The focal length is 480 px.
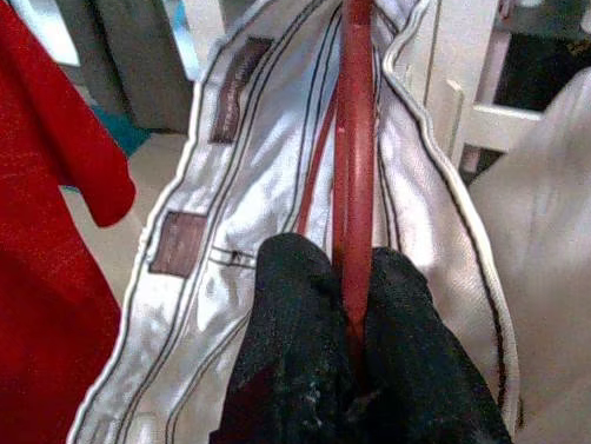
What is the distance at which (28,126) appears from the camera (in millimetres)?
412

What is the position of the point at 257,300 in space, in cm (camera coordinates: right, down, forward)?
(-0.6, 1.3, 7.7)

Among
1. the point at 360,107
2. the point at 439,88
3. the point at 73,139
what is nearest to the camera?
the point at 360,107

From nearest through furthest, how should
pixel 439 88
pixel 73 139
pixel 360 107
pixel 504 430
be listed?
pixel 504 430 → pixel 360 107 → pixel 73 139 → pixel 439 88

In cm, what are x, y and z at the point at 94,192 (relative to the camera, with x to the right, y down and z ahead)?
(-20.6, -3.0, 49.4)

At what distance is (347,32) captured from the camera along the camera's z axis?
0.293 ft

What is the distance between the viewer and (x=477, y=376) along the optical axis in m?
0.07

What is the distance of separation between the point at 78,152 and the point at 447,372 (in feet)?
1.54

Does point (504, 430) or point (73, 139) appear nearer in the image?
point (504, 430)

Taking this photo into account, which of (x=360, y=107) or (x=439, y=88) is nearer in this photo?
(x=360, y=107)

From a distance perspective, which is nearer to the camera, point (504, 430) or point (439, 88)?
point (504, 430)

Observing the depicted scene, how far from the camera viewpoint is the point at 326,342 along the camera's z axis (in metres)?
0.06

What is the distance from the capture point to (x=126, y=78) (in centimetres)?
115.6

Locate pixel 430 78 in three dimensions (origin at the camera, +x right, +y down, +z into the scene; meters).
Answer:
(0.175, -0.186, 0.618)

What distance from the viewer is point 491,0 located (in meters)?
0.54

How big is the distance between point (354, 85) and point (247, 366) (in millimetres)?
52

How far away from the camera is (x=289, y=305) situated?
2.76 inches

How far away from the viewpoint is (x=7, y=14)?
39.6 cm

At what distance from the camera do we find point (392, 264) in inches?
3.18

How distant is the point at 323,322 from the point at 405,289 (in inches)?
0.61

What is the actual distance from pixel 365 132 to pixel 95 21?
1.15 m

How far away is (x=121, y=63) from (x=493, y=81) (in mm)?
855

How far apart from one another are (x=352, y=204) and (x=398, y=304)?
0.02 metres
